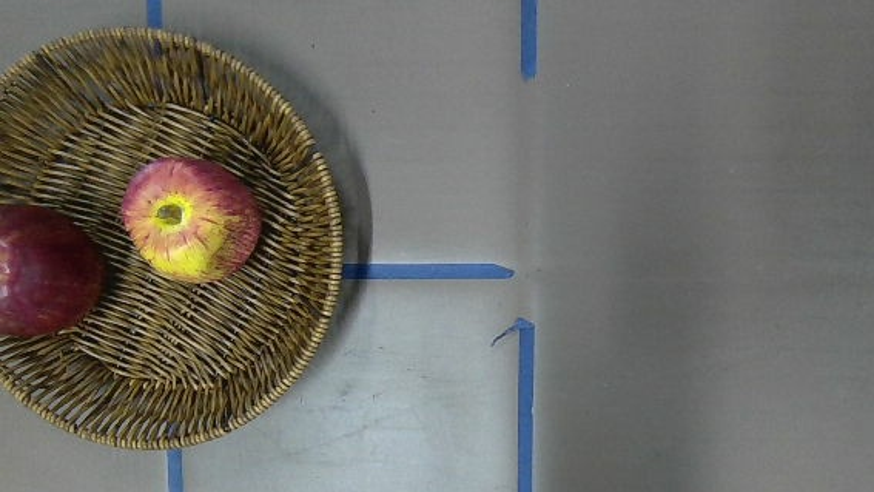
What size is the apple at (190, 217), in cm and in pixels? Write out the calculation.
True size ≈ 7.0 cm
Edge pixels: (153, 267), (226, 170)
Size in the image = √((226 − 153)² + (267 − 170)²) = 121 px
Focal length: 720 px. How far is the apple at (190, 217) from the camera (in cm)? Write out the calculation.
Distance from the camera = focal length × true size / size in the image = 720 × 7.0 / 121 = 41.7 cm
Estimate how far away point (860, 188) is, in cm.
44.1
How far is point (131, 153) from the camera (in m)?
0.452
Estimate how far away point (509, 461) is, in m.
0.474
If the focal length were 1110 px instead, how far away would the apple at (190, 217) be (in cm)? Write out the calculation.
Distance from the camera = focal length × true size / size in the image = 1110 × 7.0 / 121 = 64.2 cm
